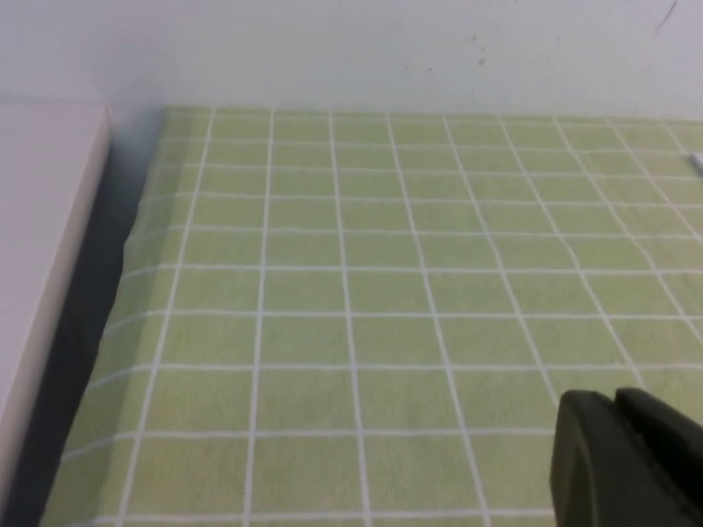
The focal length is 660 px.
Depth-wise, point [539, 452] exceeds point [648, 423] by 8.2in.
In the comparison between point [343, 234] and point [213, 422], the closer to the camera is point [213, 422].
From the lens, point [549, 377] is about 13.5in away.
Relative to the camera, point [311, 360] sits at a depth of 13.4in.
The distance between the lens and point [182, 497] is 10.8in.
